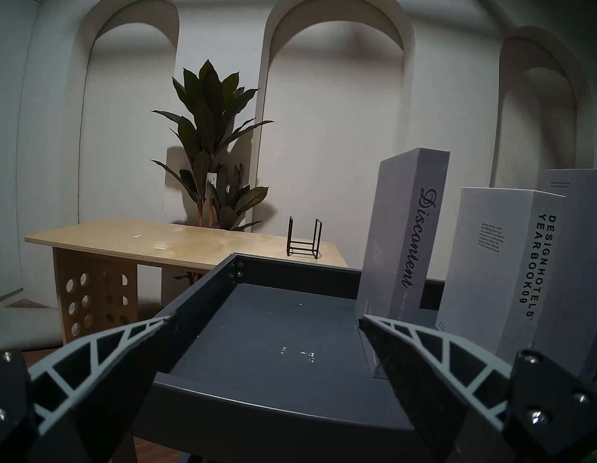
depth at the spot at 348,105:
1.60 m
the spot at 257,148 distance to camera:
1.60 m
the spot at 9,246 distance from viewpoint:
1.52 m
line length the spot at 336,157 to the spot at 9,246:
2.33 m
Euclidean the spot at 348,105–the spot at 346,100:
0.03 m
